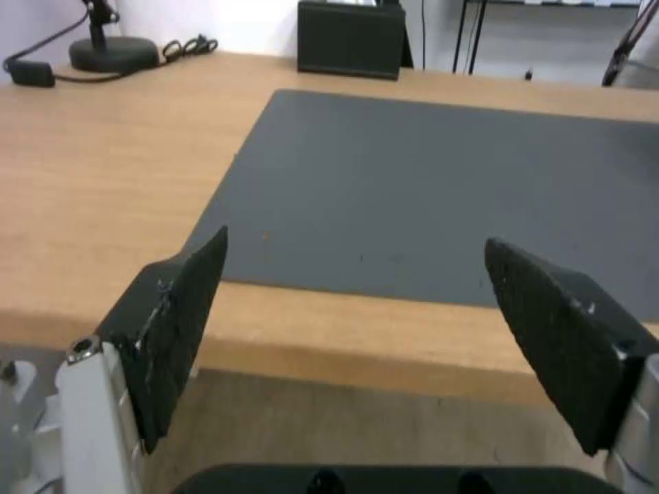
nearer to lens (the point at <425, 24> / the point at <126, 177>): the point at <126, 177>
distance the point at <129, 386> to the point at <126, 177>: 0.318 m
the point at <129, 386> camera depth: 0.075 m
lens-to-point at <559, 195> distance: 0.360 m
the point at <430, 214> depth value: 0.317 m
